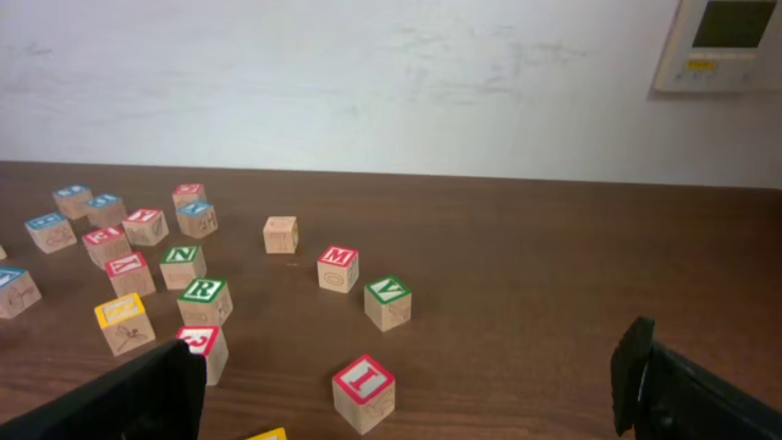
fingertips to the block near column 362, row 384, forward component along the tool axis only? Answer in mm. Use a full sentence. The forward distance from the fingertips along the approach axis to the block near column 362, row 384 is 115 millimeters.
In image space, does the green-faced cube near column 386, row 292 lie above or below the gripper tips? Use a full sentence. The green-faced cube near column 386, row 292 appears above the gripper tips in the 2D image.
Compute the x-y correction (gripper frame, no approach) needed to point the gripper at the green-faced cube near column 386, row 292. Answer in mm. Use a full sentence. The alignment correction needed for the green-faced cube near column 386, row 292 in the gripper's frame is 2 millimeters to the left and 124 millimeters down.
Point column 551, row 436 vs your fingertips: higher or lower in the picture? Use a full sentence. In the picture, point column 551, row 436 appears lower than the fingertips.
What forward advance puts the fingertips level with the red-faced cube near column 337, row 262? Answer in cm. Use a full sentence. Along the tool axis, the red-faced cube near column 337, row 262 sits beyond the tool tip by 24.8 centimeters.
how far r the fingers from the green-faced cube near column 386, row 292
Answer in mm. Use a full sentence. The separation between the fingertips and the green-faced cube near column 386, row 292 measures 241 millimeters.
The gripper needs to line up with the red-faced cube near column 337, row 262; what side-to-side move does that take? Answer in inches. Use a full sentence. For the fingers to line up with the red-faced cube near column 337, row 262, the hand should shift 1.9 inches to the left.
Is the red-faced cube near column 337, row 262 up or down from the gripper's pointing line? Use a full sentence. In the gripper's frame, pointing straight at the red-faced cube near column 337, row 262 requires the gripper to move down.
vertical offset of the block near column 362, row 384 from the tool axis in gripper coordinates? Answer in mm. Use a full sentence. The up/down move of the end effector in its own frame that lines it up with the block near column 362, row 384 is 131 millimeters down.
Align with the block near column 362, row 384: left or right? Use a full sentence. In the photo, the block near column 362, row 384 is found to the left of the gripper.
